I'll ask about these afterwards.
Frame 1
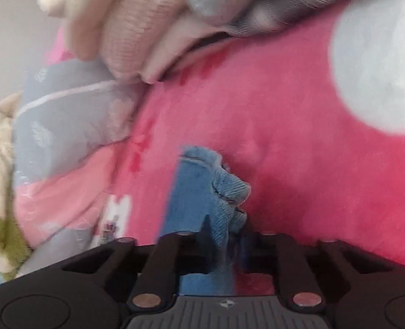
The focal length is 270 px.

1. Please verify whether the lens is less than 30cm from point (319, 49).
Yep
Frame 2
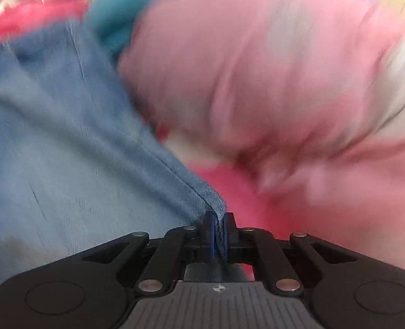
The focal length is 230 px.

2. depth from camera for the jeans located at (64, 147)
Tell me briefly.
12.6cm.
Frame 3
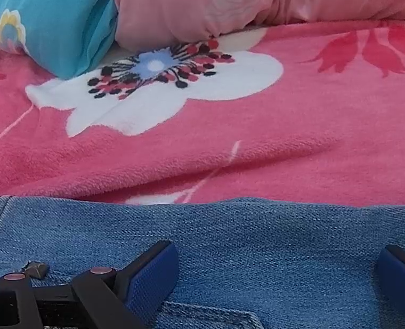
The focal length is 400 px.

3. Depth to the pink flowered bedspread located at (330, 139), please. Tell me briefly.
Around 22.6cm.
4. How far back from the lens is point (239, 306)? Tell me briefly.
Close to 12.9cm.
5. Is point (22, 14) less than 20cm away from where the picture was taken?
Nope
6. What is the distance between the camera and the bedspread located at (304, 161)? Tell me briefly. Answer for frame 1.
Estimated at 13.8cm.
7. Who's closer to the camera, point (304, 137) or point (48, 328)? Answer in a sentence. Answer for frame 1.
That's point (48, 328).
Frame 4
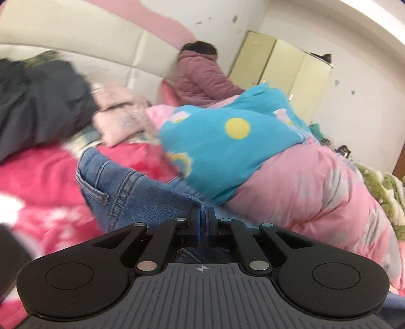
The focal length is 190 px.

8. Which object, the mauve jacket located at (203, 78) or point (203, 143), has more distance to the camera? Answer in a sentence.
That's the mauve jacket located at (203, 78).
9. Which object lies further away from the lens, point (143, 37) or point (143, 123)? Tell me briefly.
point (143, 37)
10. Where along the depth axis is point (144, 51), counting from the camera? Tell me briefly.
Depth: 72.2cm.
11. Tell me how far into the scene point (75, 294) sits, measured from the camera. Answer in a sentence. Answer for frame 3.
It's roughly 9.1cm from the lens.
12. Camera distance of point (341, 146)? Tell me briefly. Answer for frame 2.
About 14.0cm from the camera.
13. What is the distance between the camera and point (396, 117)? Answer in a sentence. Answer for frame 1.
Point (396, 117) sits about 9.5cm away.
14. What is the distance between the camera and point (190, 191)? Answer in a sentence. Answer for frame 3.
It's about 20.6cm away.
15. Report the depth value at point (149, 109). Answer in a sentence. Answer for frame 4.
I'd say 67.8cm.
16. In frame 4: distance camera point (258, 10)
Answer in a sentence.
It's roughly 173.3cm from the lens.
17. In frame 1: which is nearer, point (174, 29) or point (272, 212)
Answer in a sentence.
Point (272, 212) is the nearer one.
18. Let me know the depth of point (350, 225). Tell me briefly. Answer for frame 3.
Somewhere near 14.6cm.
